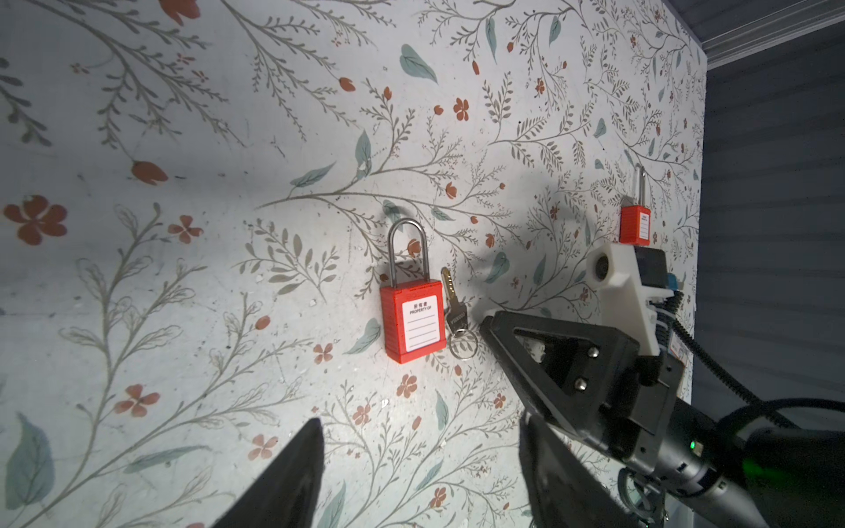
Weighing the padlock located at [412, 301] against the small key, the one closer to the hand is the padlock.
Measured sideways from the fingers, the position of the steel shackle located at [403, 221] is 1.0 cm to the left.
Ignoring sideways offset, the steel shackle located at [403, 221] is ahead of the fingertips along the gripper's pointing direction by 12.5 cm.
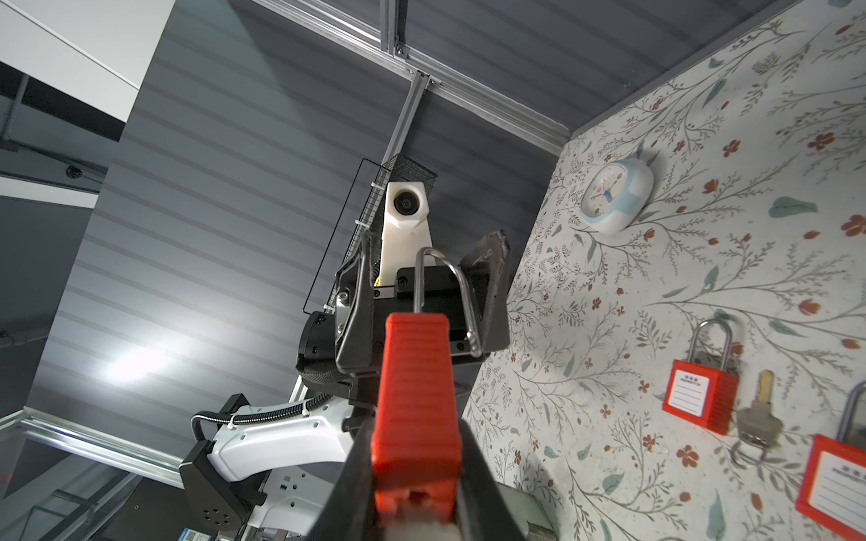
Weighing the small clock against the red padlock located at [702, 389], the one closer to the hand is the red padlock.
Measured sideways from the fingers, the position of the key is 25.1 cm to the right.
Ignoring sideways offset, the key is ahead of the fingertips along the gripper's pointing direction by 8.3 cm.
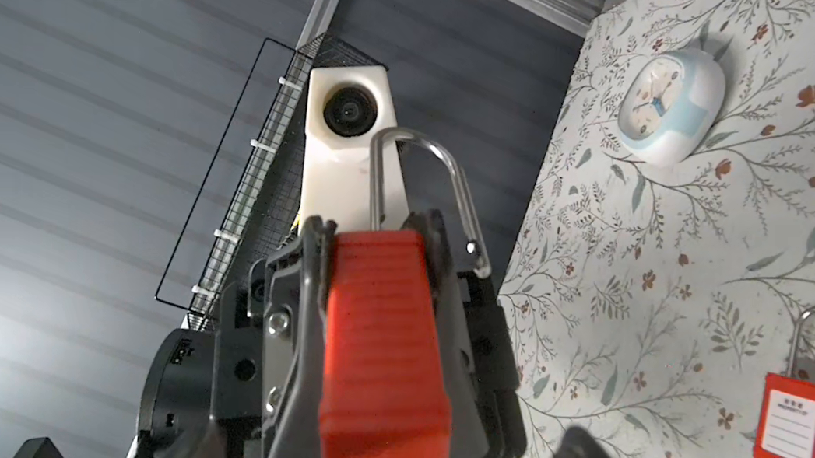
Weighing the small clock against the red padlock located at [810, 416], the one closer to the hand is the red padlock.
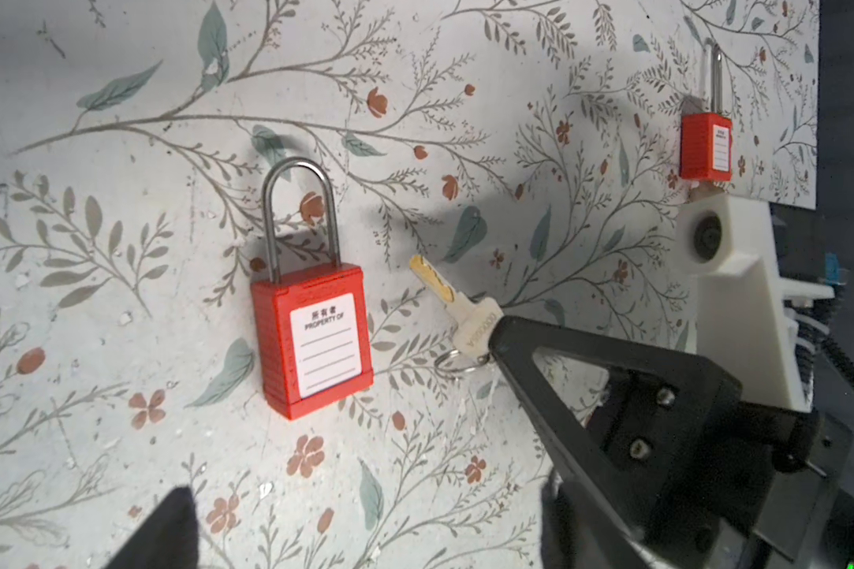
Weighing the steel shackle located at [285, 165] against the padlock located at [311, 303], the one closer to the hand is the padlock.
